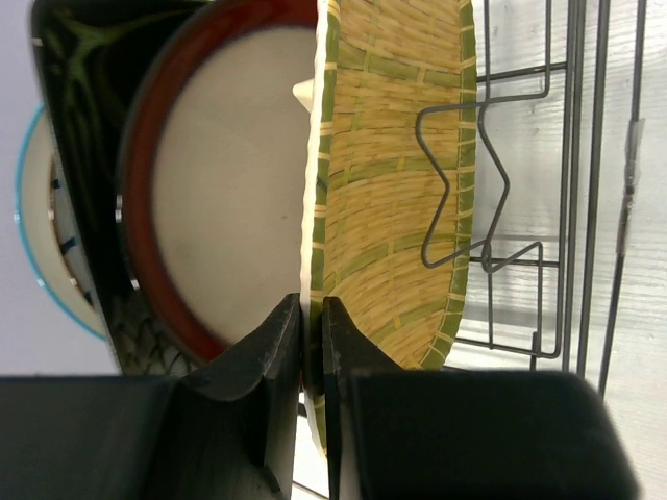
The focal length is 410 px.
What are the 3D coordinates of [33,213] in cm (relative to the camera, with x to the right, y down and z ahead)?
(-14.7, -2.2, 20.0)

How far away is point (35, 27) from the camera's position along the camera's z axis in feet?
0.43

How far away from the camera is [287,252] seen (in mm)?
206

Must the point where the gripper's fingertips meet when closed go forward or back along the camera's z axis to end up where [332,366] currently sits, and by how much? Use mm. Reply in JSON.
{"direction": "back", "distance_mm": 66}

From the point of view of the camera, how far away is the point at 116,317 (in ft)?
0.53

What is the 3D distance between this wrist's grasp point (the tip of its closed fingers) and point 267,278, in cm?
5.8

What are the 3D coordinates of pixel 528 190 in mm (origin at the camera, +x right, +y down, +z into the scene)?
(125, -41, 253)

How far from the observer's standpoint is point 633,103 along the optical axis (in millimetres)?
213

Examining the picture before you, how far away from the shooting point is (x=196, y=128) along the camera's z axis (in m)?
0.17

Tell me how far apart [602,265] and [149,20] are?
269 millimetres

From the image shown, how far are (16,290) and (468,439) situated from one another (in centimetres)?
37.2

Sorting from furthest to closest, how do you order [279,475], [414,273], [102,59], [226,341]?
[414,273] → [226,341] → [102,59] → [279,475]

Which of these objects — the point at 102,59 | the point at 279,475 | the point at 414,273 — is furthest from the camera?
the point at 414,273

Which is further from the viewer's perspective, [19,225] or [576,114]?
[576,114]

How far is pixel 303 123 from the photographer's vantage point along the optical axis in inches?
7.89

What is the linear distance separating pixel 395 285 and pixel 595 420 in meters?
0.18

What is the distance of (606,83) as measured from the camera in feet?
0.71

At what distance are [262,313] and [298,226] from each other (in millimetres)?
47

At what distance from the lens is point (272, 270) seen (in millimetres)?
203

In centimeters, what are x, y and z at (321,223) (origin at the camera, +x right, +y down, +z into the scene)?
(-0.2, -1.0, 11.8)

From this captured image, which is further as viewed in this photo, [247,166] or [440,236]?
[440,236]

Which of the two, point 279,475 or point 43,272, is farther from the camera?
point 43,272

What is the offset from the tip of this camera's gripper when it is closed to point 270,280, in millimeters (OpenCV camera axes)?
(-24, -5, 53)

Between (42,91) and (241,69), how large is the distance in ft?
0.25

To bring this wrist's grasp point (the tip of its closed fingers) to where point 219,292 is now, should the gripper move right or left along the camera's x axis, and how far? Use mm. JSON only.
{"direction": "left", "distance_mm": 45}

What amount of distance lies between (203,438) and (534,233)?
0.852 feet

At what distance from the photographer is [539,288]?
26.8 centimetres
